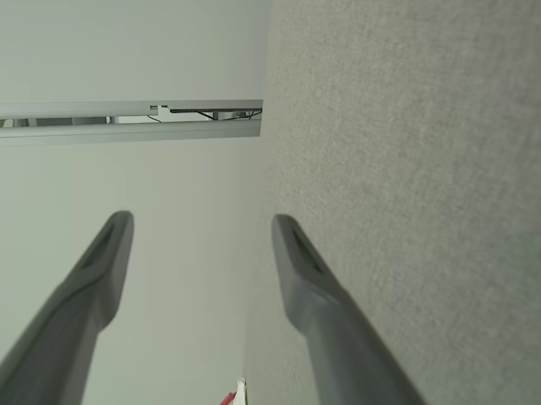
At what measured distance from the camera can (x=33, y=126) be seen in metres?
0.630

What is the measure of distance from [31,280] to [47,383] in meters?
0.904

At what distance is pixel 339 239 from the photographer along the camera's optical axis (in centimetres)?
21.9

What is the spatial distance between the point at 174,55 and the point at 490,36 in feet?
1.998

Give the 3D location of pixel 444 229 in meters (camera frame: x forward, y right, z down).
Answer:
(0.145, 0.064, 0.010)

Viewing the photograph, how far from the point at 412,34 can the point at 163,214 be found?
2.280ft

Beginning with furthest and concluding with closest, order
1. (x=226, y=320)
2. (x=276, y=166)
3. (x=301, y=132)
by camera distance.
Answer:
1. (x=226, y=320)
2. (x=276, y=166)
3. (x=301, y=132)

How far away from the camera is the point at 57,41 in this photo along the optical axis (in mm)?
566

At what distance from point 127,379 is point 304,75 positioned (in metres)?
1.066

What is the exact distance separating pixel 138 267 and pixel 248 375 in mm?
437

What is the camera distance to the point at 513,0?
0.373ft

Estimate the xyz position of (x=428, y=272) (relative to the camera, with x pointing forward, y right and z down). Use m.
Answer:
(0.154, 0.063, 0.029)

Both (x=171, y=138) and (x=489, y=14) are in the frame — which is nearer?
(x=489, y=14)

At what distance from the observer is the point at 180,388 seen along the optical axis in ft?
3.495

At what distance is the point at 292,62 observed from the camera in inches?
11.03

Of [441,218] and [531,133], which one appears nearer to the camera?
[531,133]

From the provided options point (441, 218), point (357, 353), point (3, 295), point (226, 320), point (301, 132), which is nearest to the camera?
point (357, 353)

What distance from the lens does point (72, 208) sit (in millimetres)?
710

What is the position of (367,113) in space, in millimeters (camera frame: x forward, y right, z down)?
(186, 47, -45)

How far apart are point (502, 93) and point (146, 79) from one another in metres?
0.634

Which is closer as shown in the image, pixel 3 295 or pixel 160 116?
pixel 160 116

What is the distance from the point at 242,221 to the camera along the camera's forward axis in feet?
2.737

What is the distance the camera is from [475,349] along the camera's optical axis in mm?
135
